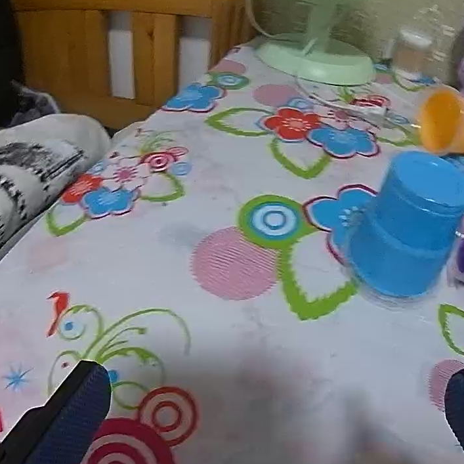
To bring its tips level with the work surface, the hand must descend 7.8 centimetres.
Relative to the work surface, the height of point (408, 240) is 4.9 centimetres.
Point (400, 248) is 4.3 centimetres above the work surface.
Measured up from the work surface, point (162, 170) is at 0.0 centimetres.
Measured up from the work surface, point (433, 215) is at 7.0 centimetres.
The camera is 19.5 centimetres above the work surface.
